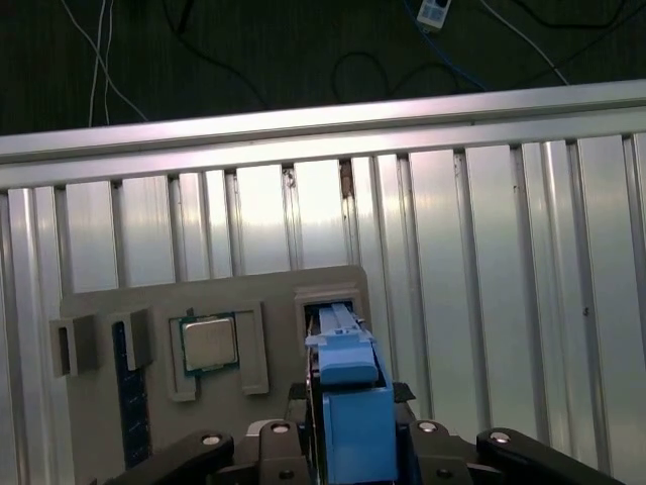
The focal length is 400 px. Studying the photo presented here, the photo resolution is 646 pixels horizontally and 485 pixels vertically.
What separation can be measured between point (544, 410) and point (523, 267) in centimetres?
10.1

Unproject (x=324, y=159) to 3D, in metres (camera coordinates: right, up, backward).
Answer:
(0.003, 0.061, -0.281)

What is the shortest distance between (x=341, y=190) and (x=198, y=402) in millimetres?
172

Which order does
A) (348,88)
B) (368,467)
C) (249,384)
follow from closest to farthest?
(368,467)
(249,384)
(348,88)

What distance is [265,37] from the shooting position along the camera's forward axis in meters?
1.13

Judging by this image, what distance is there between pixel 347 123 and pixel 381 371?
0.20 meters

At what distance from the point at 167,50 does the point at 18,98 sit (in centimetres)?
44.8

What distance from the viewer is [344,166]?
28.2 cm

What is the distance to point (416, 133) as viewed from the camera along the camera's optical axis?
11.00 inches

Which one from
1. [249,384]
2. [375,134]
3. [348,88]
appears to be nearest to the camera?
[249,384]

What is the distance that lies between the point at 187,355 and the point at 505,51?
124.2 cm

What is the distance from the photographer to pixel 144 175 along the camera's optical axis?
0.913 ft

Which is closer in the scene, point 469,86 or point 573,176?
point 573,176

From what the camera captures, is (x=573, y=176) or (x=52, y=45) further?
(x=52, y=45)

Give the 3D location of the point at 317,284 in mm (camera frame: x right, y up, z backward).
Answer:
(-2, -25, -267)

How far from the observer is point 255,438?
11.1 cm

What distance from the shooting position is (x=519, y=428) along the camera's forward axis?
0.28 meters

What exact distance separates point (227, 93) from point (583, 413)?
110.6 cm

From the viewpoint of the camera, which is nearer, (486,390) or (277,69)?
(486,390)

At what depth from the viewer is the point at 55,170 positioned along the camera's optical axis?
0.28 meters

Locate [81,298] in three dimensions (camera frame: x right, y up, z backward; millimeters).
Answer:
(-161, -35, -267)

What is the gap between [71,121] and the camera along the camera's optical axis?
1.13m

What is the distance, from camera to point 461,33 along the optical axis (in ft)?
3.71
